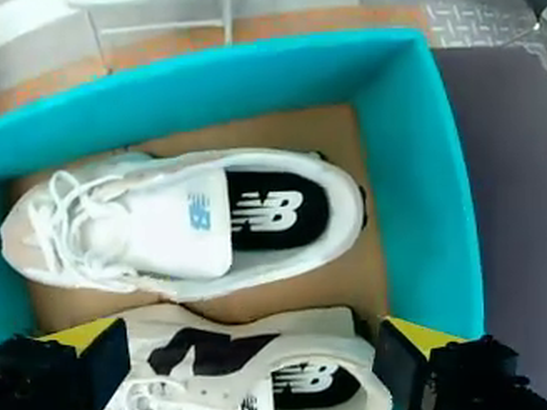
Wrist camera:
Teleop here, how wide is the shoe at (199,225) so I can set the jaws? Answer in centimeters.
8.8 cm.
